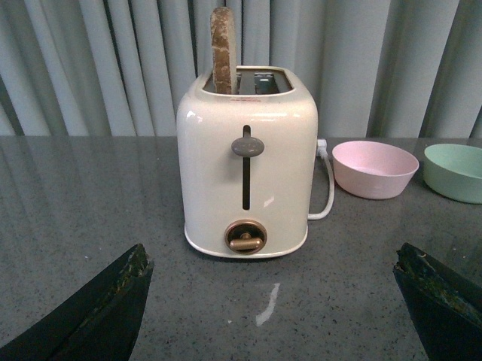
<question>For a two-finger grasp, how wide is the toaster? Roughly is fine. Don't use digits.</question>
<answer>Twelve centimetres</answer>
